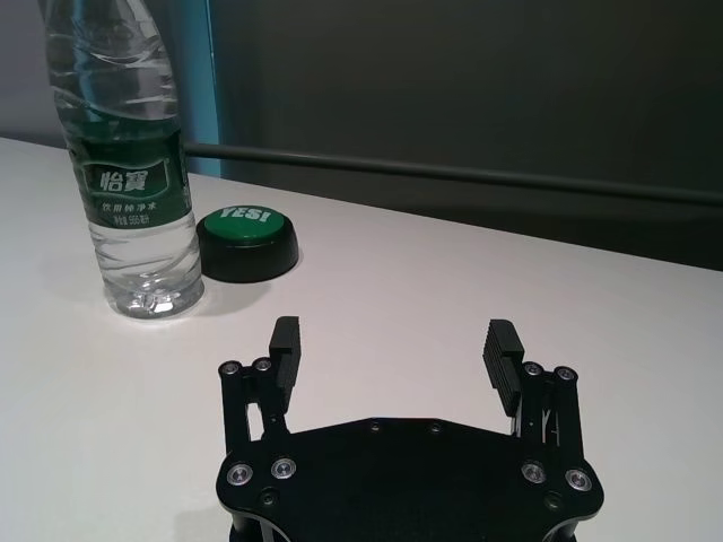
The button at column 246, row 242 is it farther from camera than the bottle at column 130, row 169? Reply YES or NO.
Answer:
YES
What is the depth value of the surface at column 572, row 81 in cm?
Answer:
71.6 cm
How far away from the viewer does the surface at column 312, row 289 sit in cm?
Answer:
33.8 cm
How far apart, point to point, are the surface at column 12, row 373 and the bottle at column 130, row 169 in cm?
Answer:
13.2 cm
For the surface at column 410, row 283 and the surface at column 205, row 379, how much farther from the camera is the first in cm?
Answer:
10.1 cm
